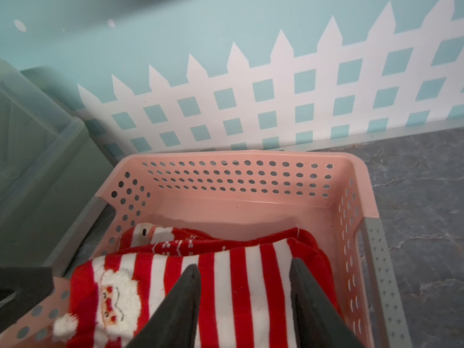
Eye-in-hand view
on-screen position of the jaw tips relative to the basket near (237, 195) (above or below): below
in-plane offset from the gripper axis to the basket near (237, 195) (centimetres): left 0.8, down 7.0
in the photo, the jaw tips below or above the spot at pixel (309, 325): above
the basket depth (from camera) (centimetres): 28.2
